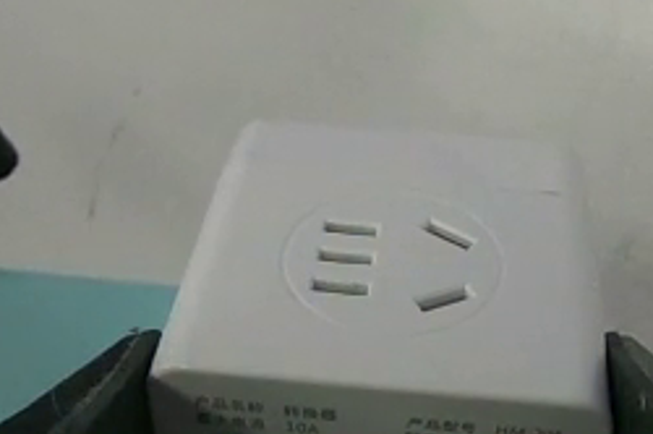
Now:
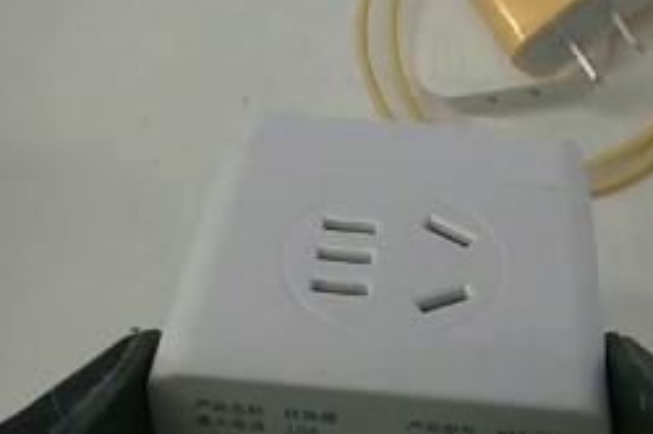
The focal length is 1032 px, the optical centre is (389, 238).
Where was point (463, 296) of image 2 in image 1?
moved
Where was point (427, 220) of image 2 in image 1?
moved
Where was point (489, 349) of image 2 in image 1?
moved
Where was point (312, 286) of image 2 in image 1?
moved
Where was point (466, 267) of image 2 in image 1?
moved
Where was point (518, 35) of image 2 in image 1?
out of view
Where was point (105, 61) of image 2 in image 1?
out of view
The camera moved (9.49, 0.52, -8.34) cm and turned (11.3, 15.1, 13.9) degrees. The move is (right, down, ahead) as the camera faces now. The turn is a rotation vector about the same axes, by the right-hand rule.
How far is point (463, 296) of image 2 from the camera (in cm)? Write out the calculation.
Same point in image 1: it moved, so can't triangulate
Depth ≈ 13.8 cm
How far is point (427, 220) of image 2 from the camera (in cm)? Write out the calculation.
Same point in image 1: it moved, so can't triangulate
Depth ≈ 14.9 cm
